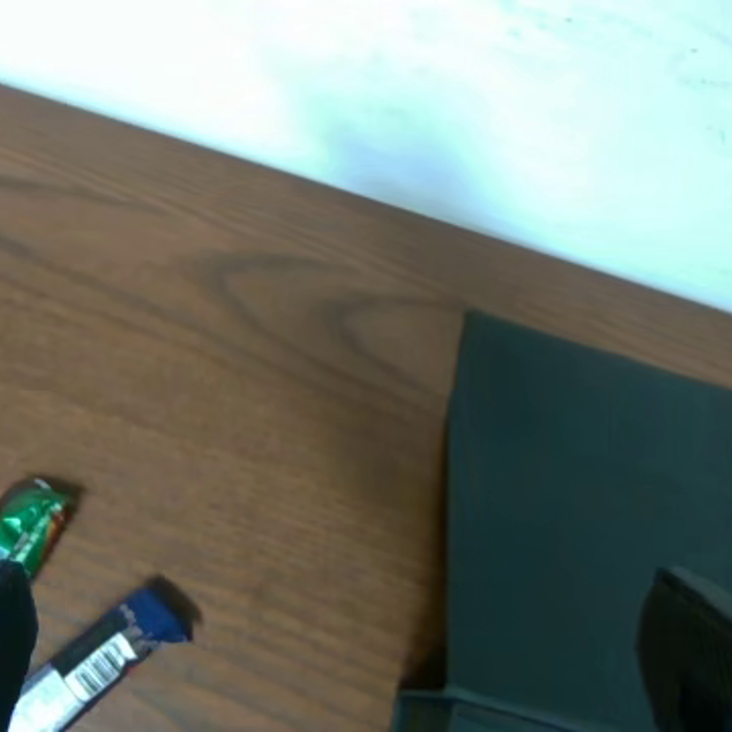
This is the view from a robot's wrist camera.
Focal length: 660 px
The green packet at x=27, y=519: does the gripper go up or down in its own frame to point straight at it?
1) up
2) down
2
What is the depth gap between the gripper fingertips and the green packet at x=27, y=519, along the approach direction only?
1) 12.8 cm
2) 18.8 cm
2
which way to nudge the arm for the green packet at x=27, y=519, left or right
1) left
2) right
1
